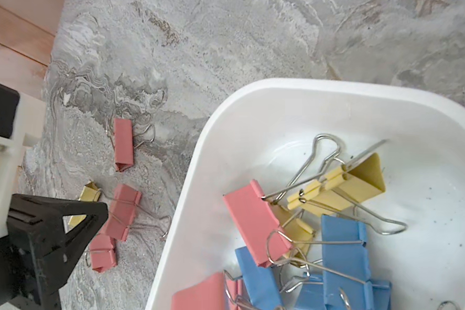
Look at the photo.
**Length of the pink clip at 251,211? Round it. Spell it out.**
Two inches.

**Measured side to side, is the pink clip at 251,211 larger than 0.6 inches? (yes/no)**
Yes.

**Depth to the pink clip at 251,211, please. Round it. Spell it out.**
Nine inches.

